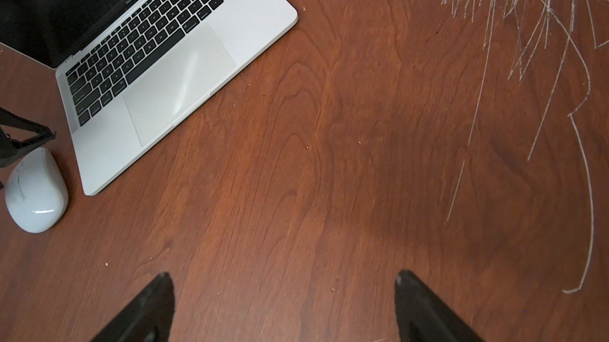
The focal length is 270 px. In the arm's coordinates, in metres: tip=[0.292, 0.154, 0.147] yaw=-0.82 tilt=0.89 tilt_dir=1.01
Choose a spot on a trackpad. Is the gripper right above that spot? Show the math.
Trackpad: pixel (194, 67)
Where the gripper would land: (340, 269)
Error right in the image ≈ -0.158 m
Error up in the image ≈ 0.200 m
Image right, in the arm's axes = (cos(yaw), sin(yaw)) = (cos(-0.82), sin(-0.82)) = (0.682, -0.731)
Image up, in the arm's axes = (-sin(yaw), cos(yaw)) = (0.731, 0.682)
Move = error right * image right + error up * image up = -0.158 * (0.682, -0.731) + 0.200 * (0.731, 0.682) = (0.038, 0.252) m
Goal = tip + move = (0.292, 0.154) + (0.038, 0.252) = (0.330, 0.406) m
Distance to move = sqrt(0.038^2 + 0.252^2) = 0.255 m
Lined up (within 0.02 m)? 0.255 >= 0.02, so no
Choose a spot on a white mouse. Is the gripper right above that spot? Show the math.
White mouse: pixel (36, 190)
Where the gripper would land: (340, 269)
Error right in the image ≈ -0.339 m
Error up in the image ≈ 0.071 m
Image right, in the arm's axes = (cos(yaw), sin(yaw)) = (cos(-0.82), sin(-0.82)) = (0.682, -0.731)
Image up, in the arm's axes = (-sin(yaw), cos(yaw)) = (0.731, 0.682)
Move = error right * image right + error up * image up = -0.339 * (0.682, -0.731) + 0.071 * (0.731, 0.682) = (-0.179, 0.296) m
Goal = tip + move = (0.292, 0.154) + (-0.179, 0.296) = (0.113, 0.450) m
Distance to move = sqrt((-0.179)^2 + 0.296^2) = 0.346 m
Lined up (within 0.02 m)? 0.346 >= 0.02, so no
